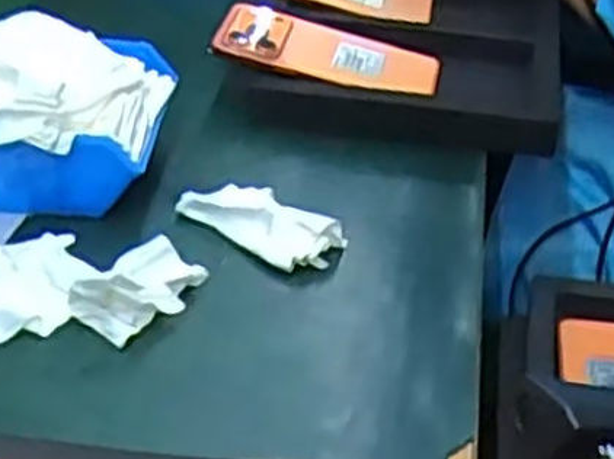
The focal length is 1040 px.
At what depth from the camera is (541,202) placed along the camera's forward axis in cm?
95.3

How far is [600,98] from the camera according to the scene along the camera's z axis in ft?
3.138

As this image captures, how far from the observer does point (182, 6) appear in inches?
43.95

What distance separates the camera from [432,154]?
0.726m

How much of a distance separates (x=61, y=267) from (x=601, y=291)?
41.1 cm

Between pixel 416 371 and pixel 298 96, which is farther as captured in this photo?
pixel 298 96

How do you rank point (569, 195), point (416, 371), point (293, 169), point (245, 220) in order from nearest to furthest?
point (416, 371)
point (245, 220)
point (293, 169)
point (569, 195)

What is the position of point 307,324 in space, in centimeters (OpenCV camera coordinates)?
(0.1, 5.4, 58.7)

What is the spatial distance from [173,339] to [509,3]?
0.450m

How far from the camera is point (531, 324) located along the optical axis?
776 millimetres

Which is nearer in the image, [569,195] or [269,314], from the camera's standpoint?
[269,314]

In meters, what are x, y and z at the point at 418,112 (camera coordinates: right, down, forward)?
(0.078, -0.082, 0.728)

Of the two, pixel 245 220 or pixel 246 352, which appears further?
pixel 245 220

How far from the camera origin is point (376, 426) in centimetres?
52.2

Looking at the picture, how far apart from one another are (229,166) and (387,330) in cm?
19.6

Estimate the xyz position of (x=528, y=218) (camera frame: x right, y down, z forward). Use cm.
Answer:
(20.6, -1.0, 95.4)

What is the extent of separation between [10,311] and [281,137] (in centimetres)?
23.7

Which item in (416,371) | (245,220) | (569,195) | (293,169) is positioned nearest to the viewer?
(416,371)

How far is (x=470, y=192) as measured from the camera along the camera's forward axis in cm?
72.0

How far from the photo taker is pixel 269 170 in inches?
28.17

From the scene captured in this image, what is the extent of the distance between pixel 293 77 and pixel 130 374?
0.280 meters

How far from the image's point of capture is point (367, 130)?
729 mm

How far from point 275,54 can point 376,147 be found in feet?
0.349
